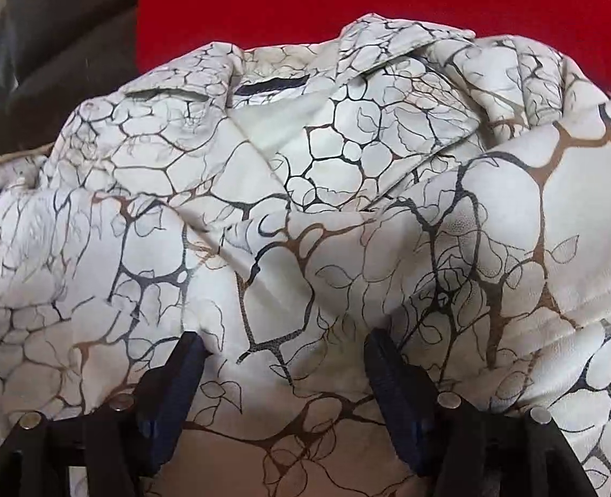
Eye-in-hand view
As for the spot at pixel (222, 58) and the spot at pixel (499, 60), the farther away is the spot at pixel (222, 58).
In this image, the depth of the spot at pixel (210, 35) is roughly 12 inches.
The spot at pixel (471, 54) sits 6 inches from the camera.
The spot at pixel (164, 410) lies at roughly 3 inches from the camera.
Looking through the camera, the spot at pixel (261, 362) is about 5 inches away.
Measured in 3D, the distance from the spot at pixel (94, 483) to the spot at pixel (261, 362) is 3 inches.
